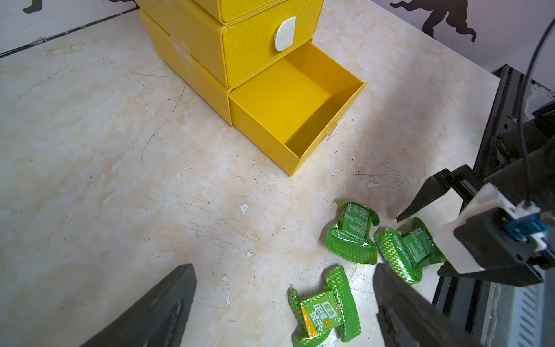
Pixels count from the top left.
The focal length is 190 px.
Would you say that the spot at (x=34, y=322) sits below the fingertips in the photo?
Yes.
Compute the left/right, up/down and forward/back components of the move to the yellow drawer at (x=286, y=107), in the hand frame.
1.2 cm to the right, 1.9 cm up and 29.1 cm forward, gripper frame.
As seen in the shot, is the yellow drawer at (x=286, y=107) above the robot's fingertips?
Yes.
